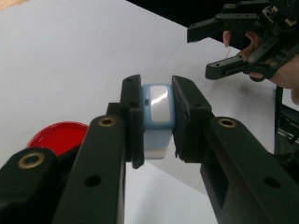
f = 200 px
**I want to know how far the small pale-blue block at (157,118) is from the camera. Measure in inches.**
4.0 in.

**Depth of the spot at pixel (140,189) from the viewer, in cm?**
20.4 cm.

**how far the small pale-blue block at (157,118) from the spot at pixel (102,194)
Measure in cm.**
5.7 cm.

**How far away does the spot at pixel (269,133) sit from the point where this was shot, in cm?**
30.8 cm.

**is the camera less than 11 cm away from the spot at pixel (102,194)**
Yes.

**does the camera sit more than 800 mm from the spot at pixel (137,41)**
No.

